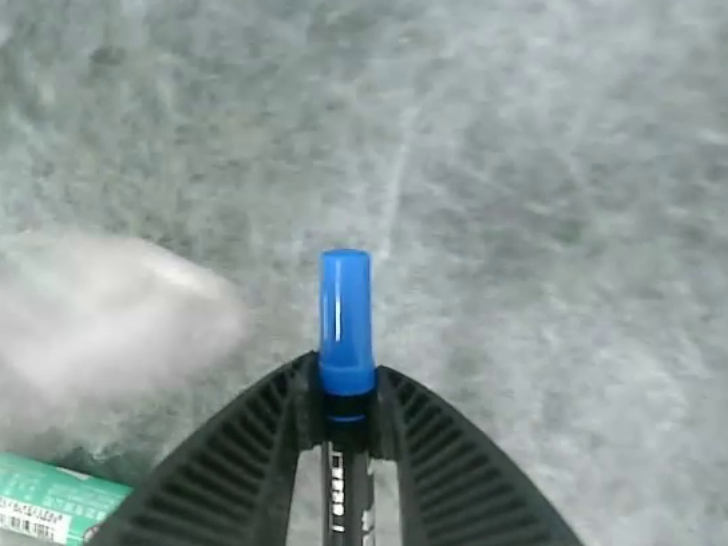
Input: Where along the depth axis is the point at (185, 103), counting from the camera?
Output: 16.2 cm
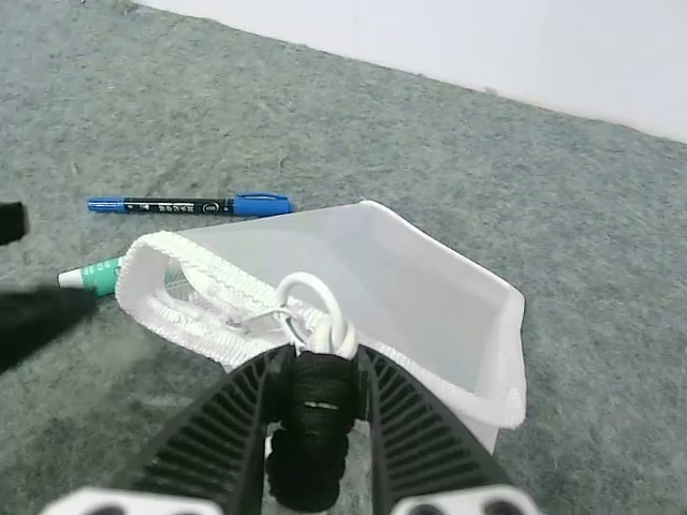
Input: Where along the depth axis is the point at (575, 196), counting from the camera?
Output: 43.9 cm
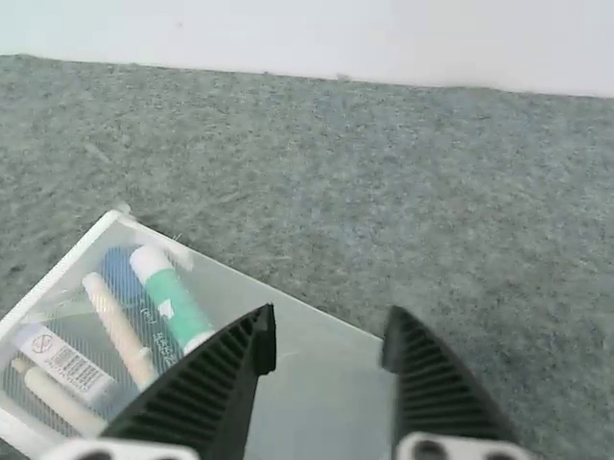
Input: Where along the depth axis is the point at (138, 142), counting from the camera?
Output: 34.4 cm
